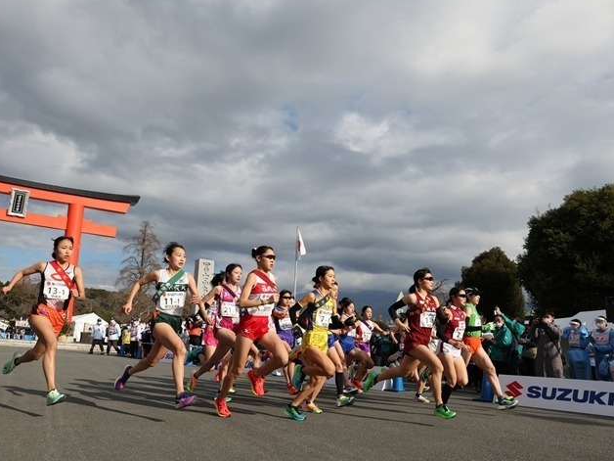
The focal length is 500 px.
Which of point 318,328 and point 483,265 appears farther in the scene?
point 483,265

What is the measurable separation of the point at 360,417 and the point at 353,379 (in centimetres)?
347

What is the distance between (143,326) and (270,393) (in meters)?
20.3

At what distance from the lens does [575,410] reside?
374 inches

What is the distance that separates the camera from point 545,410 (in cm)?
957

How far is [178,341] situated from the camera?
6545mm

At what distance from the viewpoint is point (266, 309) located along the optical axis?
258 inches

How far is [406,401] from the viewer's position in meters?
9.78

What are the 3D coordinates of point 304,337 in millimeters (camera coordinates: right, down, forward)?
(-39, 1516, 7107)

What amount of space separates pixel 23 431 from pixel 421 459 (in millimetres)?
3877

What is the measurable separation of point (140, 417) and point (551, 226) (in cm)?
3615

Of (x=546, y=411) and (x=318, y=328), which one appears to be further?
(x=546, y=411)

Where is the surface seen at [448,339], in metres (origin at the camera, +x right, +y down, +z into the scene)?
(2.16, 1.67, 7.78)

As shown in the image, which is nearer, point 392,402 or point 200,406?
point 200,406

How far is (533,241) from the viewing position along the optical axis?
38.0 metres

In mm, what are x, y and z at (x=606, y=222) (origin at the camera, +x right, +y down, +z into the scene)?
(19632, -491, 33751)

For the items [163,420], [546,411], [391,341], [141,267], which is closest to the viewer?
[163,420]

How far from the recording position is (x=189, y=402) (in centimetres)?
656

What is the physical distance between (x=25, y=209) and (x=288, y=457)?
38355 millimetres

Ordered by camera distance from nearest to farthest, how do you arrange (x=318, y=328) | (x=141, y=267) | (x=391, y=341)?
(x=318, y=328), (x=391, y=341), (x=141, y=267)

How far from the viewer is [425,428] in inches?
252

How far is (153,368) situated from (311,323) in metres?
11.9

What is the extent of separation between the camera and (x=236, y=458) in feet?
13.7
